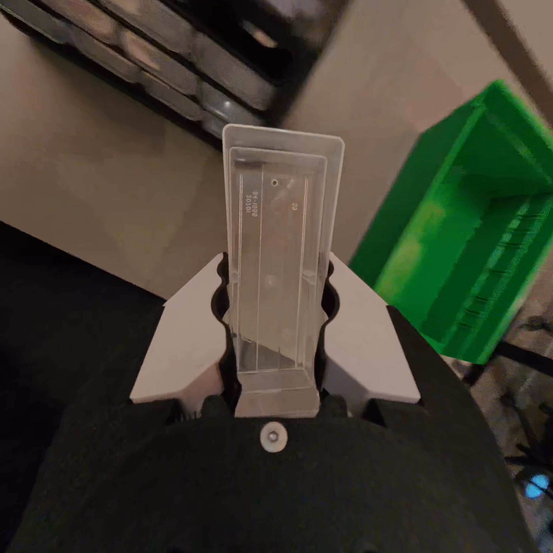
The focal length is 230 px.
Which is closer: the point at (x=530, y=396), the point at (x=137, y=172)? The point at (x=137, y=172) is the nearer one.
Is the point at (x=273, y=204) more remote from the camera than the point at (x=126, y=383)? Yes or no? yes
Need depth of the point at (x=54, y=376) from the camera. 28.8 centimetres or so.
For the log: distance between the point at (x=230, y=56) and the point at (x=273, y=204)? ~9.8 centimetres
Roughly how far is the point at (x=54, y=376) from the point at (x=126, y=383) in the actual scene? approx 33.9 centimetres
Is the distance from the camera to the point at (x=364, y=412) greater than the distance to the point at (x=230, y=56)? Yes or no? no
